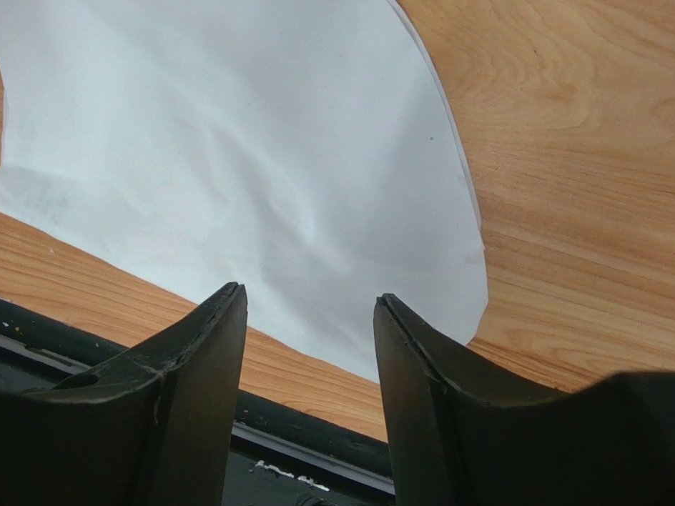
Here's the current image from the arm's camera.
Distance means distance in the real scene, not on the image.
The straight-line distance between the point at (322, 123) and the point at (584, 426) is 159 millimeters.
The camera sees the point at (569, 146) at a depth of 174 millimeters.
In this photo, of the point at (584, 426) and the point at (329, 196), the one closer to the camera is the point at (584, 426).
